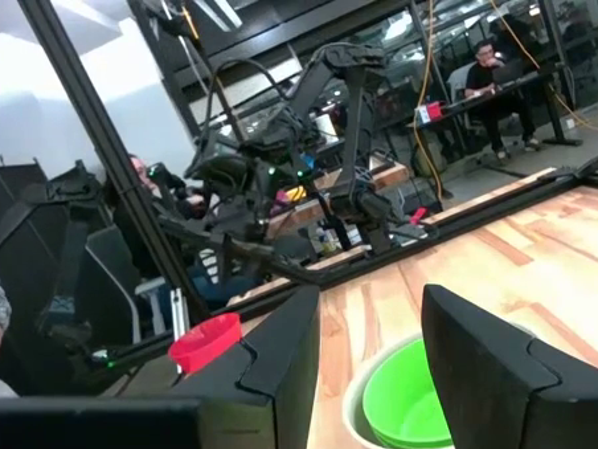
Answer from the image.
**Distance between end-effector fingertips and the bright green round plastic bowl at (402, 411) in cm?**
25.7

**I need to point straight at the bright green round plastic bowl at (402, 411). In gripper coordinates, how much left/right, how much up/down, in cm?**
right 3.9, then down 18.9

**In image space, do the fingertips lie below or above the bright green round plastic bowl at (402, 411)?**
above

